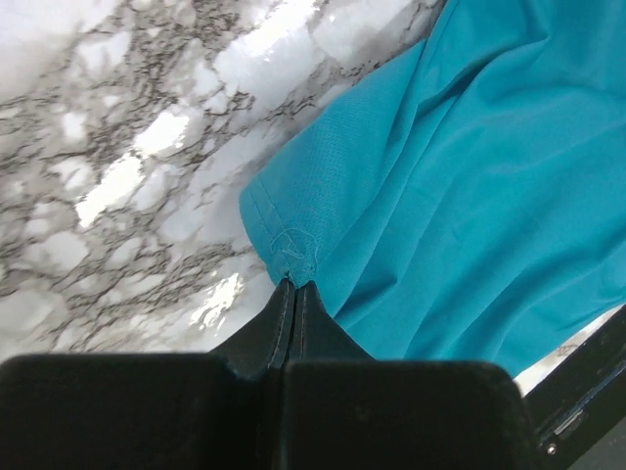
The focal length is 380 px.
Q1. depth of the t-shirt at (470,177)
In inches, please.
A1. Roughly 10.1 in

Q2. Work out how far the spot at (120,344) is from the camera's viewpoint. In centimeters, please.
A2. Roughly 23.8 cm

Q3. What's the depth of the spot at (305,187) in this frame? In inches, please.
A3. Roughly 6.4 in

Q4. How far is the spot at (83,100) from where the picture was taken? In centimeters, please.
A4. Roughly 19.6 cm

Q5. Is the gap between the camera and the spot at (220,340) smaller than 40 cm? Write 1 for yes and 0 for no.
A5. 1

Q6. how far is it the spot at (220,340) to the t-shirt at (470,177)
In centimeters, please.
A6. Roughly 20.0 cm

